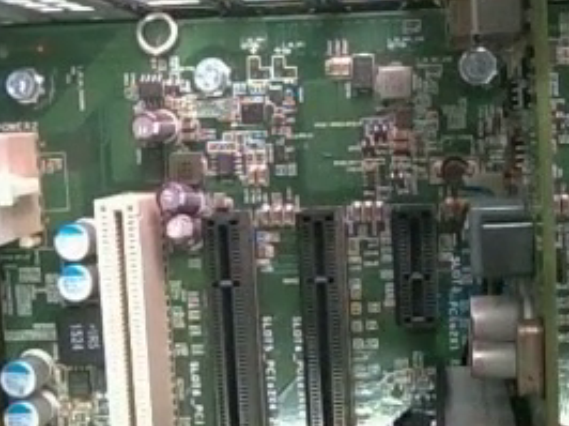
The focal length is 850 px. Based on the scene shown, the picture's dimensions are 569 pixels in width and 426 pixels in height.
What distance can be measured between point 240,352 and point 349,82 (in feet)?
0.21

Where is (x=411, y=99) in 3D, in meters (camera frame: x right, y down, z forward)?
(0.028, -0.025, 0.182)

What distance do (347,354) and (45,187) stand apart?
0.08m

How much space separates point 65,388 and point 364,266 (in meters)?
0.07

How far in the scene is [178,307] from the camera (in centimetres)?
19.5

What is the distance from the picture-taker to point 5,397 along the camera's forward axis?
206 mm

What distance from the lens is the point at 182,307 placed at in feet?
0.64

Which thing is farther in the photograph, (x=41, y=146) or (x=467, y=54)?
(x=41, y=146)

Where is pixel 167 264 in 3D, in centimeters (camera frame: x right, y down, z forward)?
(-2.5, 1.1, 19.4)

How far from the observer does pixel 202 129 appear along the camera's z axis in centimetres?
19.1

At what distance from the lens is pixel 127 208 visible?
18.3cm

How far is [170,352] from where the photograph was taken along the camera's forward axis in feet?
0.64

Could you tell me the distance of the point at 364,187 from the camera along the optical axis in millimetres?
186

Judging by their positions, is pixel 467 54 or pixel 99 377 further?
pixel 99 377

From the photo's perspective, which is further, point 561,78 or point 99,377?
point 99,377

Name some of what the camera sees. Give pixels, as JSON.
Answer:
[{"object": "gpu", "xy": [537, 309]}]

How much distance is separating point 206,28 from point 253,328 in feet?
0.22

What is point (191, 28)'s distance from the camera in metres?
0.19
